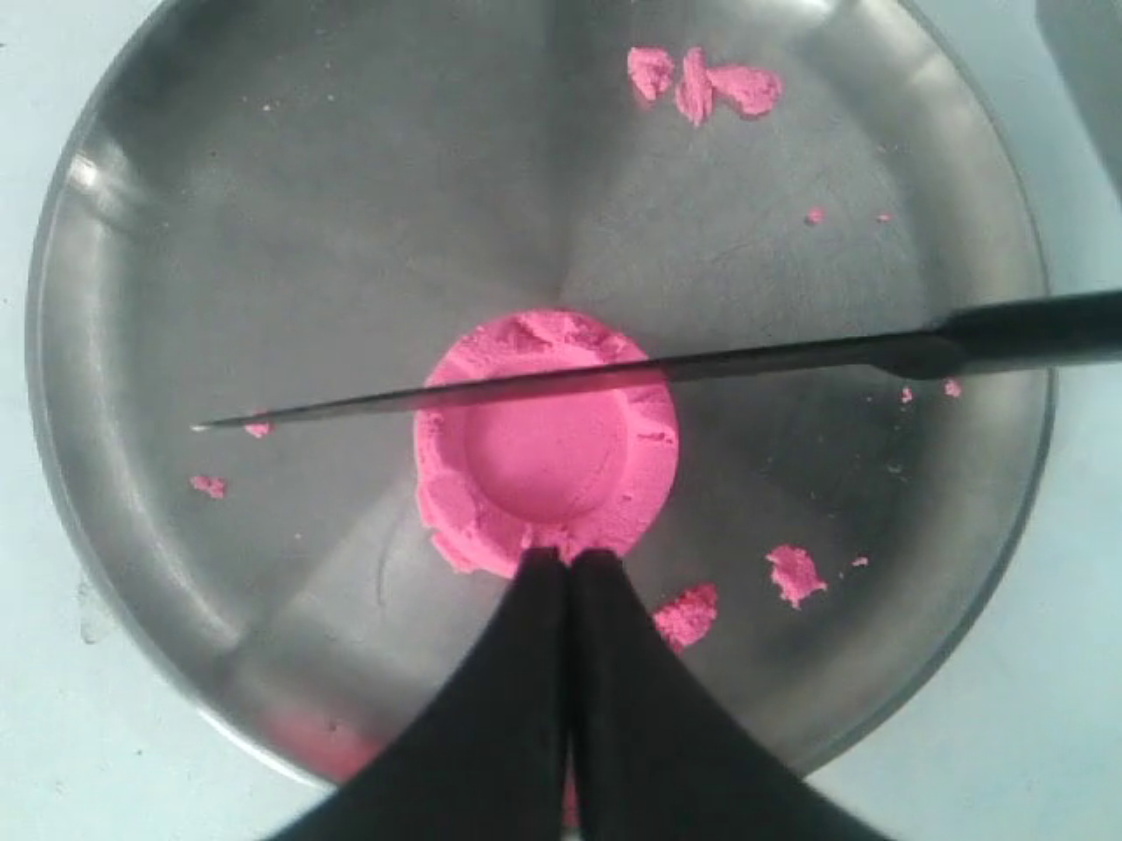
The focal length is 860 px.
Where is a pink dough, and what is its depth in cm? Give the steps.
Position in the image: (793, 565)
Opposite edges: (777, 583), (814, 562)
Size in pixels = √((814 - 777)² + (583 - 562)²) = 43 px
Actual size ≈ 1.1 cm
Depth = focal length × actual size / size in pixels = 860 × 1.1 / 43 = 22.0 cm
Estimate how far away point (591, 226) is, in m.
0.242
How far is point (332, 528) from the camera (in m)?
0.219
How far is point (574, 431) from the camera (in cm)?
19.9
